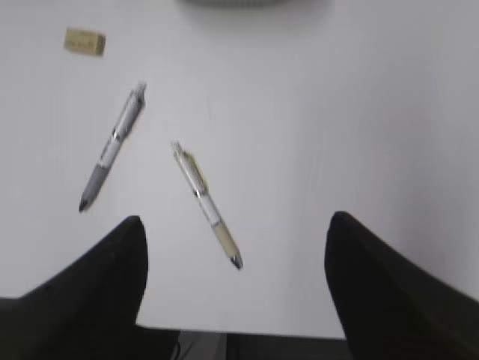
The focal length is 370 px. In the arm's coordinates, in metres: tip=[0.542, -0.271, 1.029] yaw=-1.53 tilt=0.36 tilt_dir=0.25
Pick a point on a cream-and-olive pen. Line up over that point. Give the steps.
Cream-and-olive pen: at (185, 160)
Where the gripper would land: (252, 173)
Gap right in the image ≈ -0.066 m
Gap up in the image ≈ 0.014 m
Image right, in the arm's axes = (cos(yaw), sin(yaw)) = (cos(-1.53), sin(-1.53)) = (0.041, -0.999)
Image up, in the arm's axes = (-sin(yaw), cos(yaw)) = (0.999, 0.041)
Move = gap right × image right + gap up × image up = -0.066 × (0.041, -0.999) + 0.014 × (0.999, 0.041) = (0.011, 0.067) m
Goal = tip + move = (0.542, -0.271) + (0.011, 0.067) = (0.553, -0.204) m
Length of the move = √(0.011² + 0.067²) = 0.068 m
Lined up already (within 0.02 m)? 0.068 ≥ 0.02, so no
